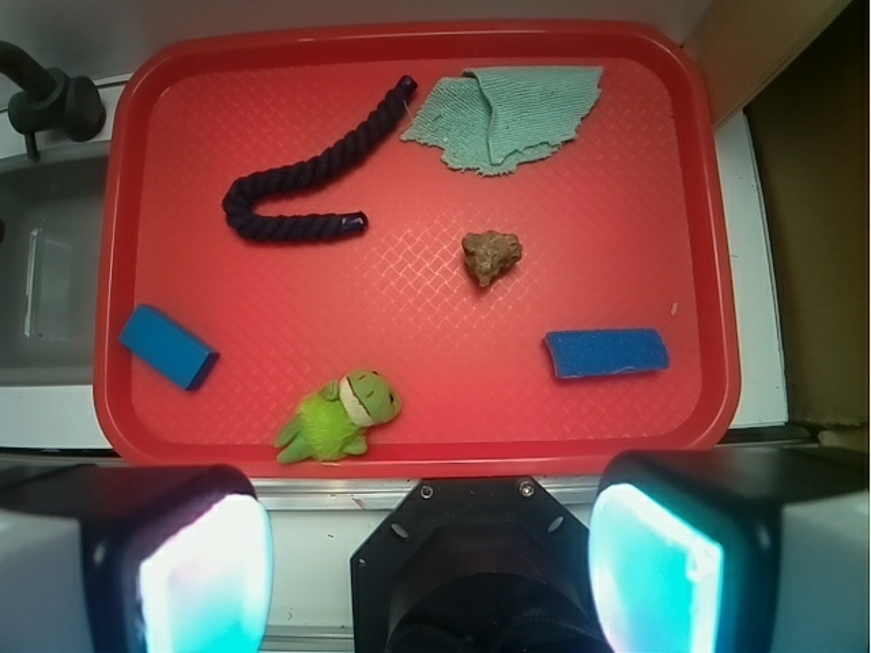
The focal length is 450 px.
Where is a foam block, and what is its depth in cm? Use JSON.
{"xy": [169, 347], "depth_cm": 28.4}
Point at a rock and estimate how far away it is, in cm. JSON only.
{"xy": [490, 255], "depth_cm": 27.7}
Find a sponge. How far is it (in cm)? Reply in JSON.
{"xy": [607, 353], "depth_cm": 27.6}
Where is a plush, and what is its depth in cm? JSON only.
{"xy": [342, 414], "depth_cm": 25.9}
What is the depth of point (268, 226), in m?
0.293
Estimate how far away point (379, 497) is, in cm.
27.7
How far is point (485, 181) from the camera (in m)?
0.300
